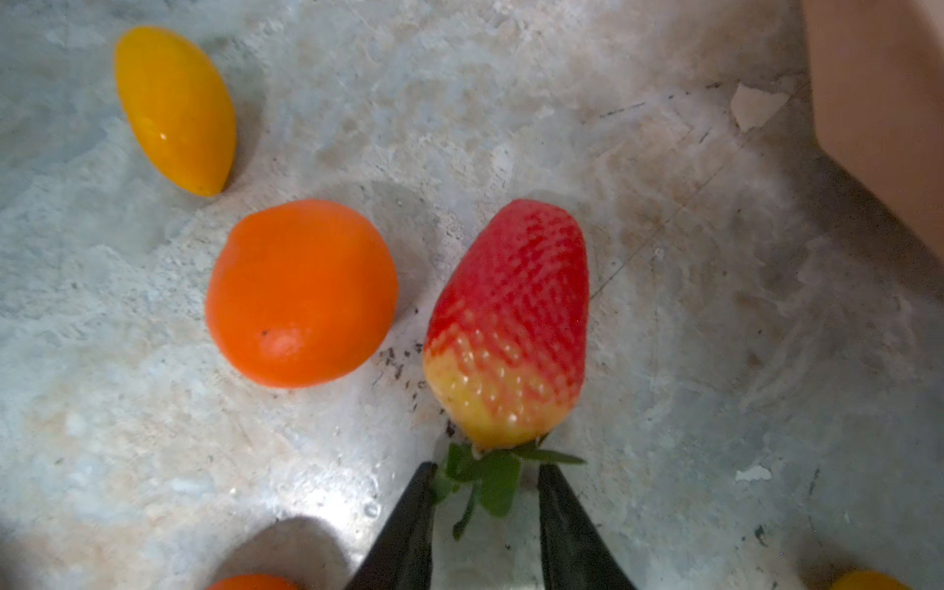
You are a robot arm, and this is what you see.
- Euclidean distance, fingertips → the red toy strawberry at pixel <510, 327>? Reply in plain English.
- Straight-line range from the fingertips to the red toy strawberry at pixel <510, 327>: 5.0cm.
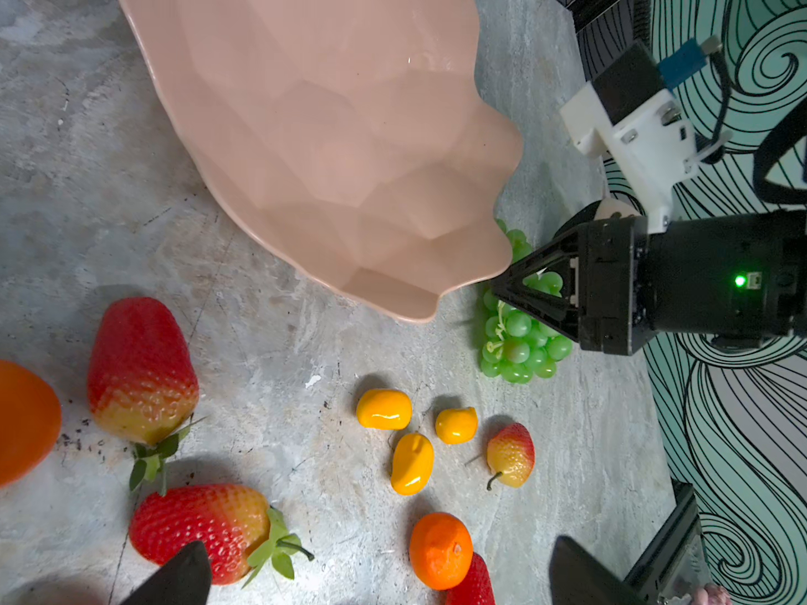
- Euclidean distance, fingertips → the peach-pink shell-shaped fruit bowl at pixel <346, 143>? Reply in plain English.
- Straight-line range from the fingertips to the peach-pink shell-shaped fruit bowl at pixel <346, 143>: 24.5cm.
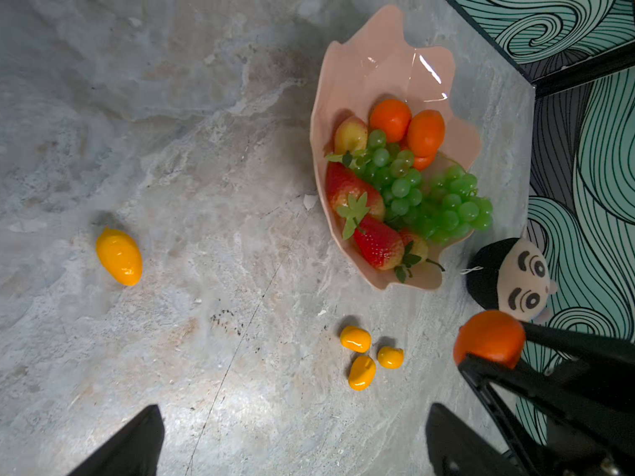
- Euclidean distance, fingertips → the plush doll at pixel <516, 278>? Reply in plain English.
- Straight-line range from the fingertips to the plush doll at pixel <516, 278>: 43.4cm.
